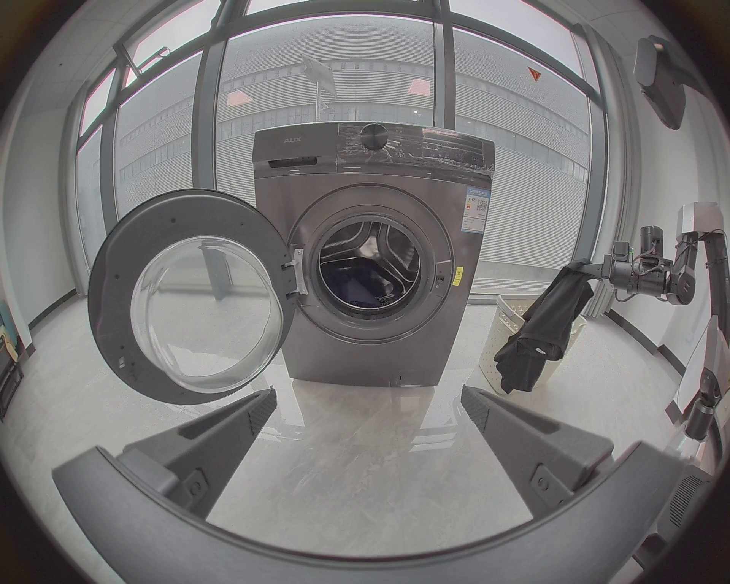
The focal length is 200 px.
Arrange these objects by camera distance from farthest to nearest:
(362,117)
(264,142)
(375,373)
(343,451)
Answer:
(362,117) > (375,373) > (343,451) > (264,142)

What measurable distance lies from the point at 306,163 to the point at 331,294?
0.381 metres

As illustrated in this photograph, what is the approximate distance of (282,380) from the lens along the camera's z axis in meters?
0.727

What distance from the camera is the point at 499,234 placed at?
3.944 feet

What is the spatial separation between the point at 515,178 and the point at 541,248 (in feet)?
2.017

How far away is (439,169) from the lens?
38.5 cm

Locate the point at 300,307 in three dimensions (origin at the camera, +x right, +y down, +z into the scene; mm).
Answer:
(-191, 47, 572)

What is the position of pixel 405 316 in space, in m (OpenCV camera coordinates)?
(0.120, 0.075, 0.573)

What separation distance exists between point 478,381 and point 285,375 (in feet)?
2.681

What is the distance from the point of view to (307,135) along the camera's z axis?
36.3cm

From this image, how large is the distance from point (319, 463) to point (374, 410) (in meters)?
0.259

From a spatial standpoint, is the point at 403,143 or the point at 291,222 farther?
the point at 291,222

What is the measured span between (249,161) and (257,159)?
93.1 cm

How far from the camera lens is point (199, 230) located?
0.272 m

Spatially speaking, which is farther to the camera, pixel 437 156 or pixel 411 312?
pixel 411 312

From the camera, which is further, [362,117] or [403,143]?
[362,117]

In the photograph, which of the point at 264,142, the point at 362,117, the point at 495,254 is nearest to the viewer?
the point at 264,142

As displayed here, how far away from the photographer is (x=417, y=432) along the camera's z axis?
0.557 m

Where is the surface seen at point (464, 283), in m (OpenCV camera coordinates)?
(0.276, -0.023, 0.513)

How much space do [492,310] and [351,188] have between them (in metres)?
1.346

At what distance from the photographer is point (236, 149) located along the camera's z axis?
0.957m

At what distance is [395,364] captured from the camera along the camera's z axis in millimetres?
656

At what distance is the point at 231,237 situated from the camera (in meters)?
0.328
